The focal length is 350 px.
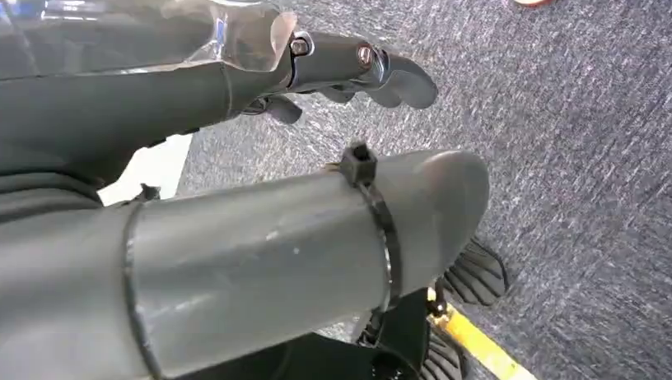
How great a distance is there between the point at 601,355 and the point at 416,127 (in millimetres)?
461

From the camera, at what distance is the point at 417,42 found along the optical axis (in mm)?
668

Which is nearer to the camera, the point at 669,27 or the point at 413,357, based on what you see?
the point at 413,357

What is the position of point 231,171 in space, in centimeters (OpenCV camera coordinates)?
(-30.8, -5.5, 105.6)

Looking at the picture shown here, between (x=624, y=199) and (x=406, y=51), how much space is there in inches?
17.31

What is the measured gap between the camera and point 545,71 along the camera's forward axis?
1.741 feet

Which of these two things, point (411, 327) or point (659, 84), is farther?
point (659, 84)

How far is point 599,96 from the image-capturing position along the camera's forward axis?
48.7 centimetres

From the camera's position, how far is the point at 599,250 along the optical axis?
48.8 centimetres

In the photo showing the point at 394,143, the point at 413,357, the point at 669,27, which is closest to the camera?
the point at 413,357

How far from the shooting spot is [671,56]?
43.9cm

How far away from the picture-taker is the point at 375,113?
0.733 m

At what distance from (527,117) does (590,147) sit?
10.0cm

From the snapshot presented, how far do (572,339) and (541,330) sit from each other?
0.042 metres

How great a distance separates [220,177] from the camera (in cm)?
109.3

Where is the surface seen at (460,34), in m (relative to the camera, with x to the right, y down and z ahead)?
(0.221, -0.275, 0.615)

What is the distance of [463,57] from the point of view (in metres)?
0.614

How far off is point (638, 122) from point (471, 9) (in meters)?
0.316

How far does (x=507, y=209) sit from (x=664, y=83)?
25.7cm

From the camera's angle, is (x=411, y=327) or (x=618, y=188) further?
(x=618, y=188)

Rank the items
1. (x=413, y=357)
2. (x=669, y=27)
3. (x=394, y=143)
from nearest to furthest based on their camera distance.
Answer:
(x=413, y=357) < (x=669, y=27) < (x=394, y=143)

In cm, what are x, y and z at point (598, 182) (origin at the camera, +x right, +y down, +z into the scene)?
(37.4, -1.1, 48.8)

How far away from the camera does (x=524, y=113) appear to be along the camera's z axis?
551 millimetres
